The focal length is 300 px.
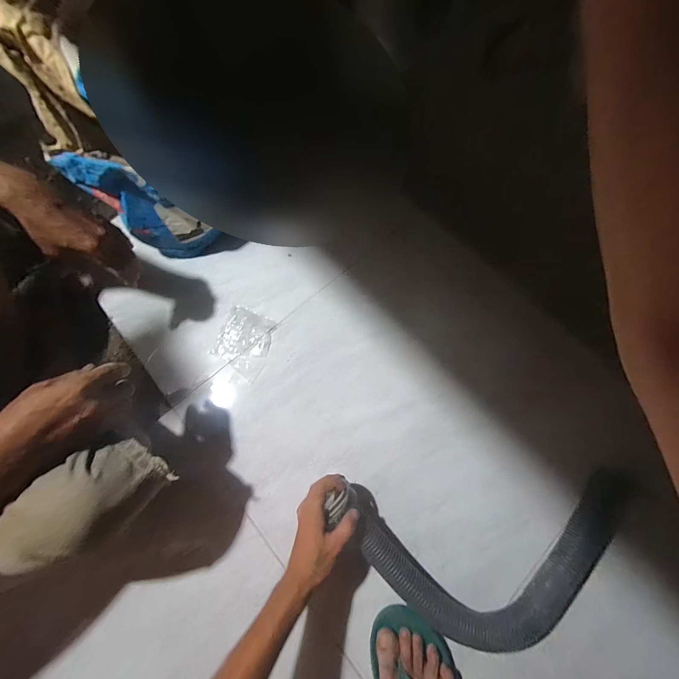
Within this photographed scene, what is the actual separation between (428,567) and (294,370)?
0.389 metres

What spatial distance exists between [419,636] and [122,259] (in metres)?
0.723

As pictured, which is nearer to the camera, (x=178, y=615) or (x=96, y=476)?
(x=96, y=476)

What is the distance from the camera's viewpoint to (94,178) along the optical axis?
19.25 inches

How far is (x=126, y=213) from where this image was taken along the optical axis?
1.785ft

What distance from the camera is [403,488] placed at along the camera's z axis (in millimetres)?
507

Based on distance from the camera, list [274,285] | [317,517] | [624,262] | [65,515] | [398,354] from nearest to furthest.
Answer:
[624,262]
[65,515]
[317,517]
[398,354]
[274,285]

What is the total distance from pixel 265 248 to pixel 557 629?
82.8 cm

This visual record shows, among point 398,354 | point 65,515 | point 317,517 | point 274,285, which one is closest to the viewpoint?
point 65,515

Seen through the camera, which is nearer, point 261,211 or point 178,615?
point 178,615

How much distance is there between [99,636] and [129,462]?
1.080 ft

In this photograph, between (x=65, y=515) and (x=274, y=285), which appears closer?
(x=65, y=515)

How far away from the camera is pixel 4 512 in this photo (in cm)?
30.6

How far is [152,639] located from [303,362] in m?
0.472

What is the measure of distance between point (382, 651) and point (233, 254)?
73.2 centimetres

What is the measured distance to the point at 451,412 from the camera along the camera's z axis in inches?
21.69

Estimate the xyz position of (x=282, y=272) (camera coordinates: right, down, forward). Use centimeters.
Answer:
(-12.5, -14.8, 65.2)

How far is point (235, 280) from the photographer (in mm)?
647

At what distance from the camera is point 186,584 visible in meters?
0.462

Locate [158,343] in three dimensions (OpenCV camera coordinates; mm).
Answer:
(-374, 8, 611)

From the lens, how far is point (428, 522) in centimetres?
48.7

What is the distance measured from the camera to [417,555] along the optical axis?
0.468m

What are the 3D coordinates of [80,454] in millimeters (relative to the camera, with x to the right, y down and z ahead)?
(-294, 130, 335)
